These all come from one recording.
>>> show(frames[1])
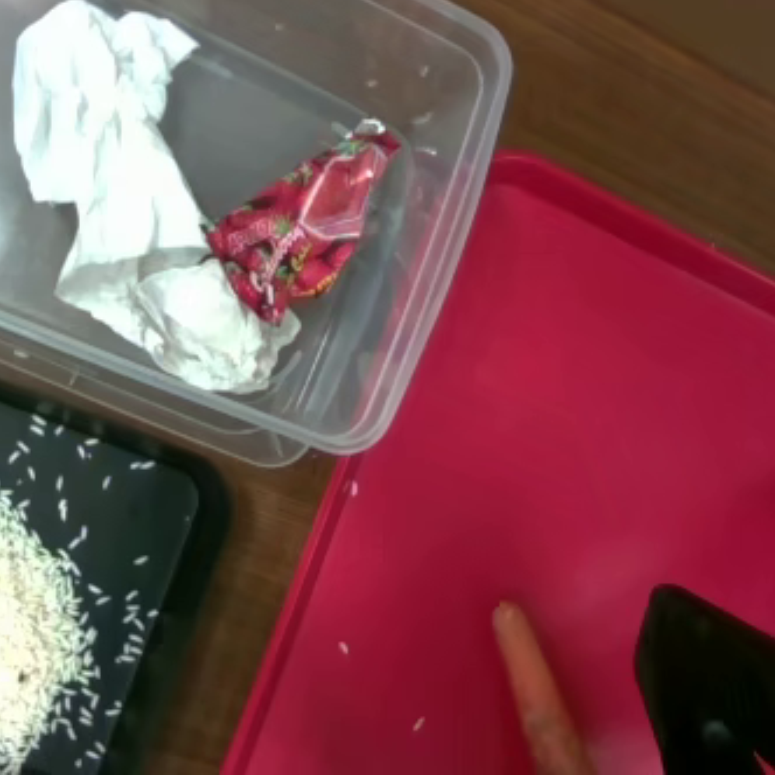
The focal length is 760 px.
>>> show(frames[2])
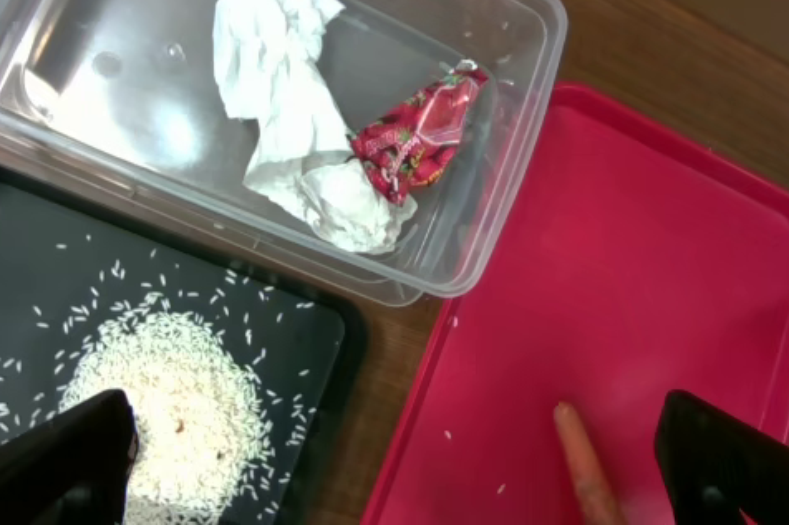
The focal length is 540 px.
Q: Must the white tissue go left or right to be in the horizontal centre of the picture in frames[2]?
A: right
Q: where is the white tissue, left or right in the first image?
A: left
